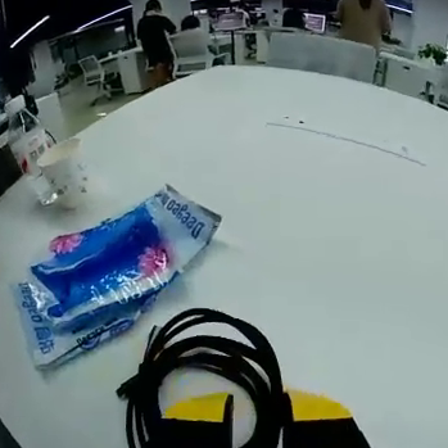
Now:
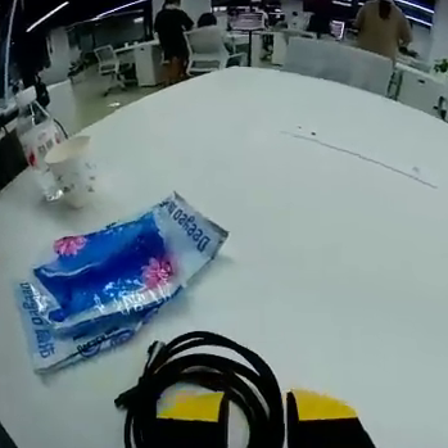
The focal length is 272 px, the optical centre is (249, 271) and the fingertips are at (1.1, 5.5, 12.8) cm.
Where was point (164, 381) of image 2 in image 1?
[165, 367]
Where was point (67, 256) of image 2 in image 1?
[63, 253]
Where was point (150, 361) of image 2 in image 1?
[149, 346]
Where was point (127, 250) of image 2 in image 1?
[122, 241]
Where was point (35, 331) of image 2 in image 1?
[34, 329]
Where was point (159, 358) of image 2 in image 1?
[158, 342]
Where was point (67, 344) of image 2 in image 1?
[66, 339]
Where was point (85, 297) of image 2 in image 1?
[83, 290]
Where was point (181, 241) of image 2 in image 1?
[176, 229]
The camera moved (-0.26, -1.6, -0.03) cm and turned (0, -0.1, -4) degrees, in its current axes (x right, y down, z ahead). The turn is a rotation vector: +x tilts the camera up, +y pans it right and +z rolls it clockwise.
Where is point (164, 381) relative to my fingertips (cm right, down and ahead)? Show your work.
In image 1: (165, 367)
Lens distortion: too large to triangulate
Depth by eye ≈ 17.3 cm
Right of the camera ≈ -5.9 cm
Down from the camera ≈ 7.7 cm
Offset = (right, down, depth) - fingertips = (-5.9, 7.7, 17.3) - (1.1, 5.5, 12.8) = (-7.0, 2.2, 4.5) cm
Would the fingertips close on that exact spot? no
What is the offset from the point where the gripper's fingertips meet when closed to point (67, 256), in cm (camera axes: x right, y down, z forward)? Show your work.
In image 1: (63, 253)
Lens distortion: too large to triangulate
Depth by eye ≈ 22.3 cm
Right of the camera ≈ -17.8 cm
Down from the camera ≈ -1.5 cm
Offset = (right, down, depth) - fingertips = (-17.8, -1.5, 22.3) - (1.1, 5.5, 12.8) = (-18.9, -7.0, 9.5) cm
Would the fingertips close on that exact spot? no
